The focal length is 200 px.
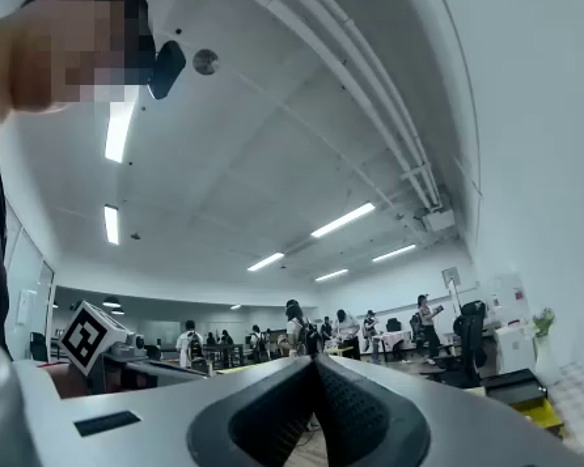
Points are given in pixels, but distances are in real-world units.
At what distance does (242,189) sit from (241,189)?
2.7 cm

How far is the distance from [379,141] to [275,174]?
5.841ft

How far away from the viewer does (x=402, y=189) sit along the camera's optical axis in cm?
364.0

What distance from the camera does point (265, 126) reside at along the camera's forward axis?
2664mm

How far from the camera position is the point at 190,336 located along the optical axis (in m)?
2.866

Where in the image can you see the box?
[538,414]

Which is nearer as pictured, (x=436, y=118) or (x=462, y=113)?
(x=462, y=113)

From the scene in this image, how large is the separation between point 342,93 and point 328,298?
5463 mm

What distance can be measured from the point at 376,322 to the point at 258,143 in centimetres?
532.6

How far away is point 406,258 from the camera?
211.59 inches

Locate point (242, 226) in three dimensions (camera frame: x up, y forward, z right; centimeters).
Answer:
(16.7, 476.3, -118.4)

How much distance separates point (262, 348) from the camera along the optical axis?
503.8cm

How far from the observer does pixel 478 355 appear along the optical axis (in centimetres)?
145.1

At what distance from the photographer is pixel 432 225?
361.1 centimetres

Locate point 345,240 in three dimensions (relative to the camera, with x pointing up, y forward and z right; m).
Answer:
(-0.163, 5.211, 1.428)

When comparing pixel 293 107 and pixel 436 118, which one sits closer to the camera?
pixel 436 118

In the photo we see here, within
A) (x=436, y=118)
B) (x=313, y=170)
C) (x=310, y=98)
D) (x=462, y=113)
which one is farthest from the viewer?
(x=313, y=170)

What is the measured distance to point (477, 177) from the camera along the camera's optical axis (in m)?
1.396
